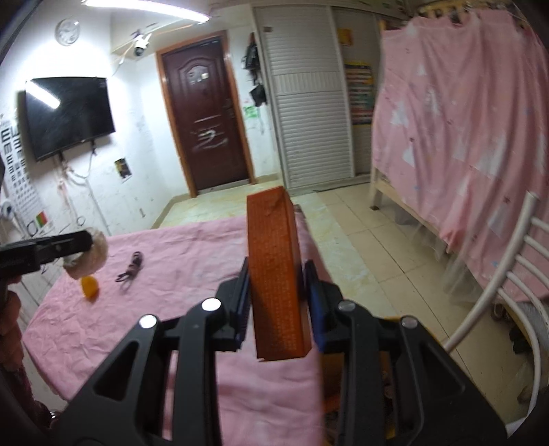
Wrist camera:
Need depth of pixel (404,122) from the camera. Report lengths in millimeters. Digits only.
1099
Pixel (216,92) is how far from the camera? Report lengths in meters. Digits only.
2.228
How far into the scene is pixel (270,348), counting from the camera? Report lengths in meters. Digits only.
0.082
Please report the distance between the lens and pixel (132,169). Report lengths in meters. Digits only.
1.763
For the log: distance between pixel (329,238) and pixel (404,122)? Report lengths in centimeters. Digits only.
98.8
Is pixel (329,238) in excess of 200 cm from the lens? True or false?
false
